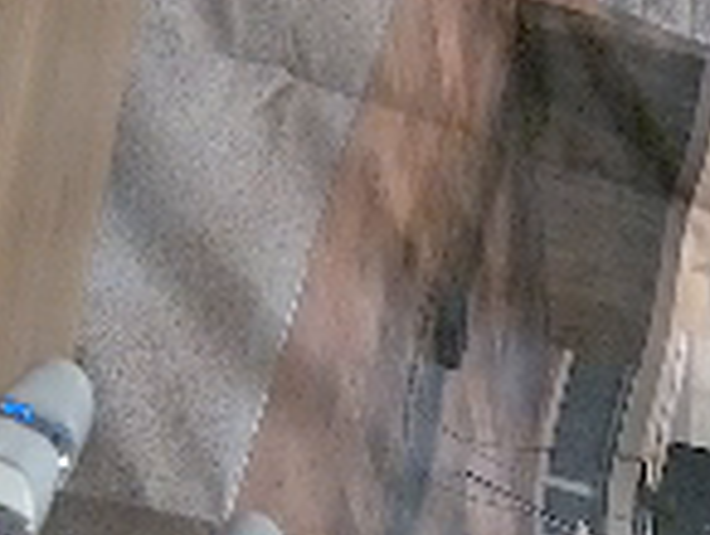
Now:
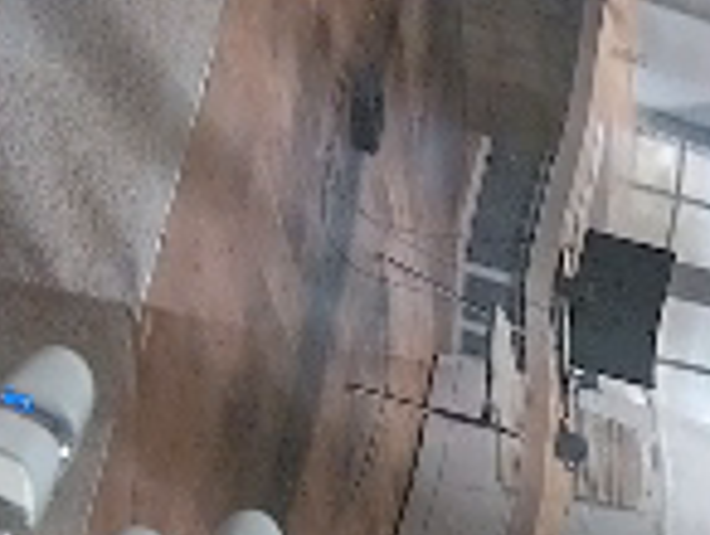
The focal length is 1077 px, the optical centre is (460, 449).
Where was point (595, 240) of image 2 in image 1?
[679, 452]
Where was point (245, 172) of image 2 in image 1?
[331, 391]
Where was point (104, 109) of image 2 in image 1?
[198, 333]
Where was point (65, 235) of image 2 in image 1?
[155, 455]
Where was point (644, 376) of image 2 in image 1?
out of view
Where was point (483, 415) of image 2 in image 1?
out of view
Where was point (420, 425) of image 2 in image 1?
out of view
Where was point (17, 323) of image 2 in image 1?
out of view
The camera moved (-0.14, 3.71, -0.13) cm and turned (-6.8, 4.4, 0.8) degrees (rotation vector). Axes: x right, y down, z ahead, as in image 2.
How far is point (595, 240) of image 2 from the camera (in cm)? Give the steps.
In image 1: (679, 452)
Lens distortion: small, but non-square pixels can throw off triangulation
Estimated depth ~ 60.9 cm
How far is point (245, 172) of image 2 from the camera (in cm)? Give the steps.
In image 1: (331, 391)
Lens distortion: small, but non-square pixels can throw off triangulation
Estimated depth ~ 54.4 cm
